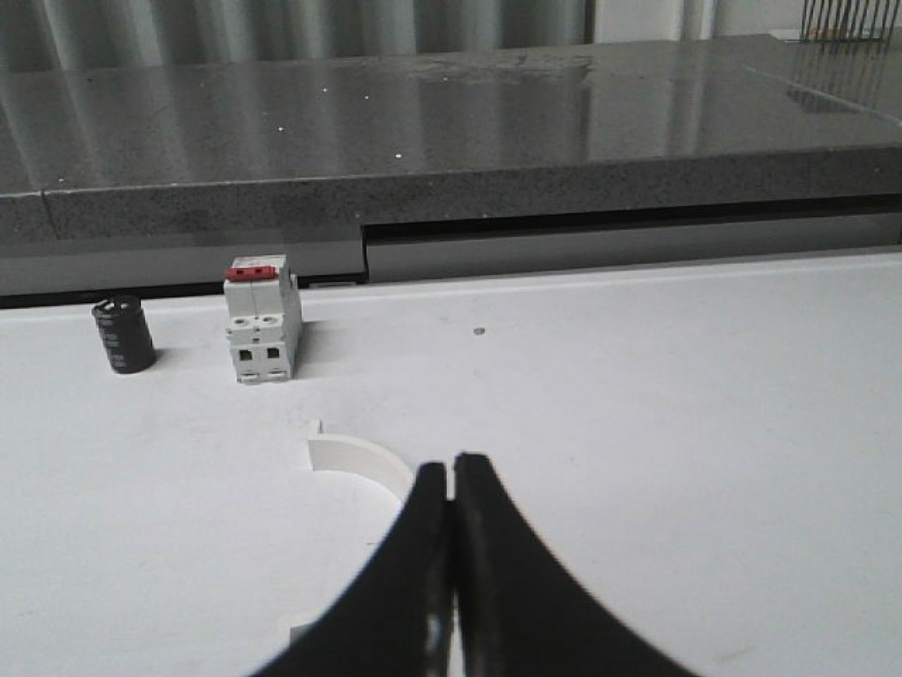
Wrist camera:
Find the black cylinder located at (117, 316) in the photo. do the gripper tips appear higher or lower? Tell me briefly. The gripper tips are lower in the photo.
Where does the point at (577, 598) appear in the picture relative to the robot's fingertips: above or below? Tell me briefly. In the picture, the point at (577, 598) is below the robot's fingertips.
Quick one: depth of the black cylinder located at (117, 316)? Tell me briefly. Estimated at 46.0 centimeters.
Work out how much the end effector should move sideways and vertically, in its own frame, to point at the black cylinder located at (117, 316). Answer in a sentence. Move the gripper 22.2 centimeters left and 8.7 centimeters down.
